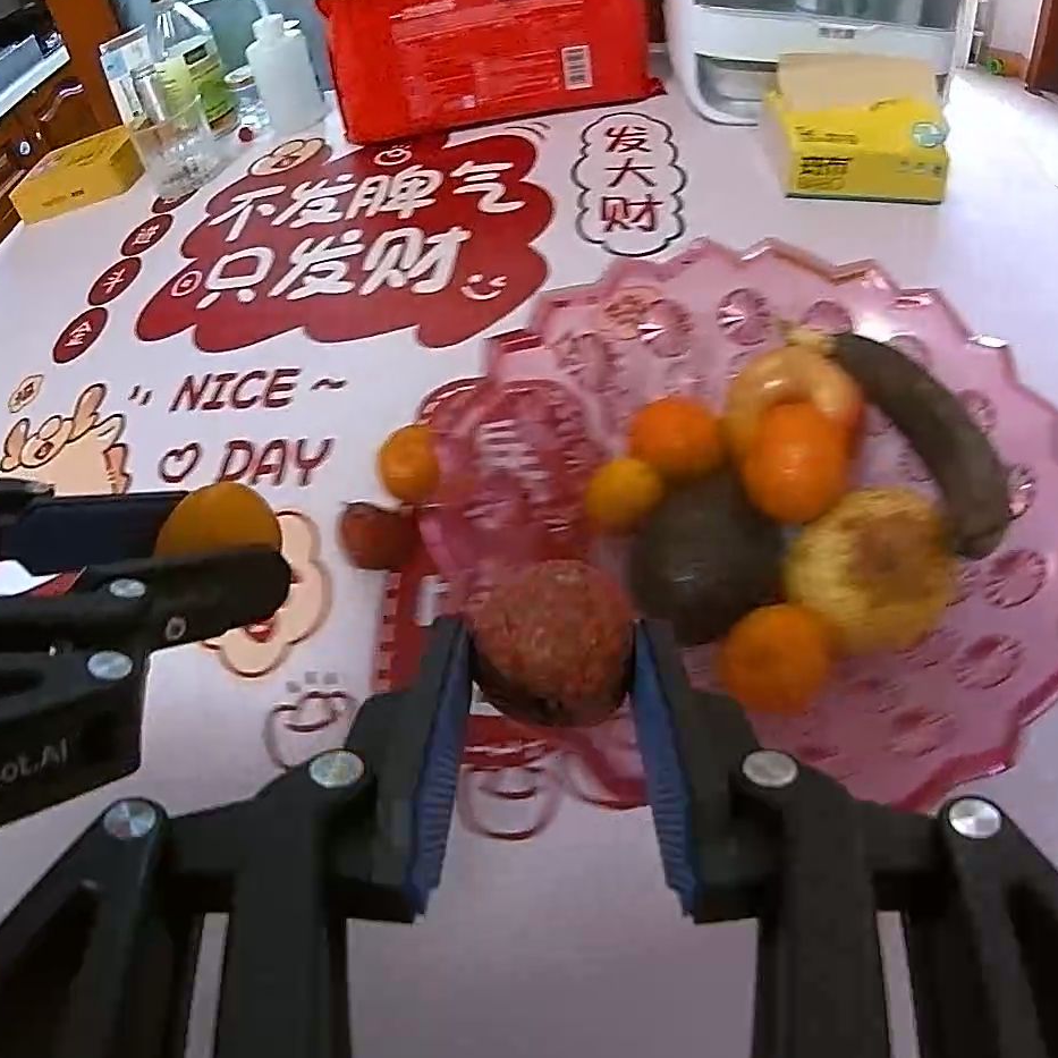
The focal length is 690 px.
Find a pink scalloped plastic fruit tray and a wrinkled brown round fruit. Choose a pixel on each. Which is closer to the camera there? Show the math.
Pink scalloped plastic fruit tray: at (933, 717), depth ≈ 20.6 cm
Wrinkled brown round fruit: at (556, 629), depth ≈ 11.5 cm
Comparison: 11.5 < 20.6
Closer to the camera: wrinkled brown round fruit
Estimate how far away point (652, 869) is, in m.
0.226
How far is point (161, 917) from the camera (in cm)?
5.4
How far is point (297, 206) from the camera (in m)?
0.526
